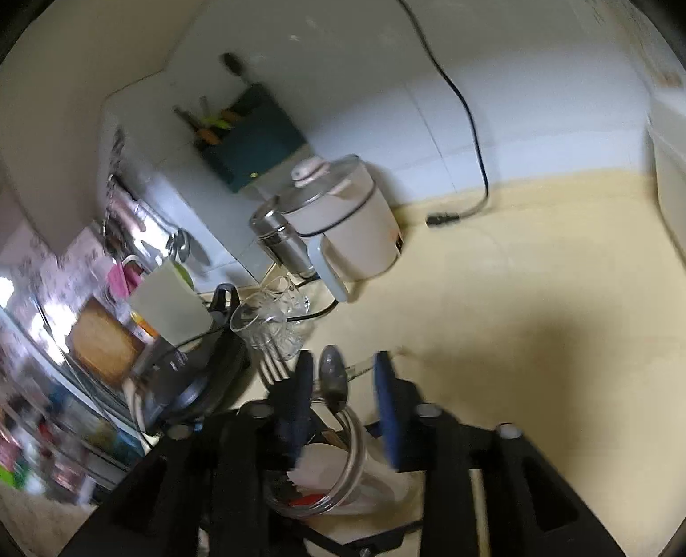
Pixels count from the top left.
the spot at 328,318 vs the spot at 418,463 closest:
spot at 418,463
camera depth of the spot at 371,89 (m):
0.376
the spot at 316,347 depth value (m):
0.435
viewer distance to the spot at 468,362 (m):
0.276
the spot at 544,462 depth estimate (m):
0.049
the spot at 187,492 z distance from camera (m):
0.045
